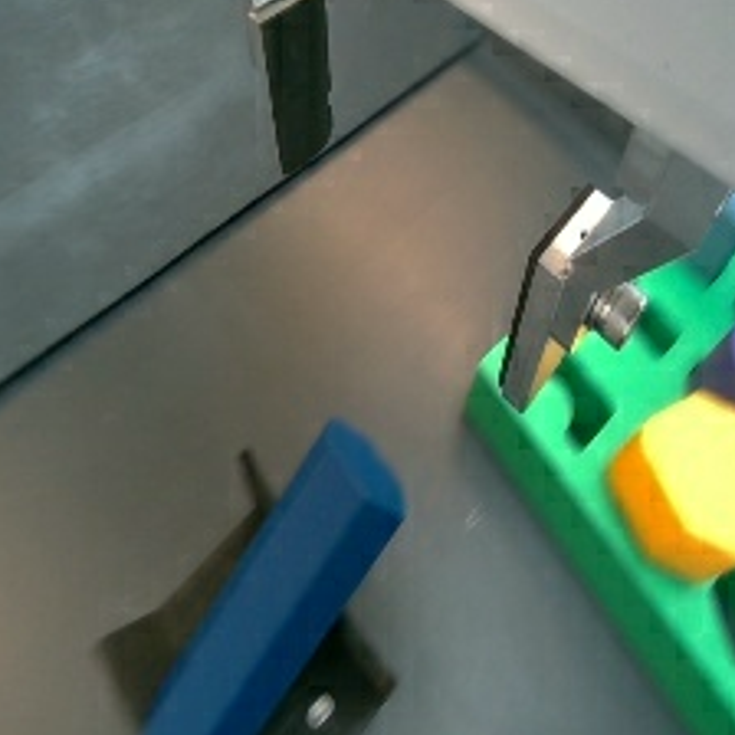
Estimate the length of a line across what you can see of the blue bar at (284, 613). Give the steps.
Real size ~ 4.6 cm
Opposite edges: (232, 581), (321, 636)
Size in the image = sqrt((321 - 232)**2 + (636 - 581)**2) = 105 px
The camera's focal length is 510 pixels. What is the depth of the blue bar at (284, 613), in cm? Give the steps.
Depth = focal length * real size / size in the image = 510 * 4.6 / 105 = 22.3 cm
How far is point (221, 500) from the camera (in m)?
0.340
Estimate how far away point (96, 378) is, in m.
0.368
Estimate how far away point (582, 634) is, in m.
0.324
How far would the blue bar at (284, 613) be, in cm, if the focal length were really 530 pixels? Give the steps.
Depth = focal length * real size / size in the image = 530 * 4.6 / 105 = 23.2 cm
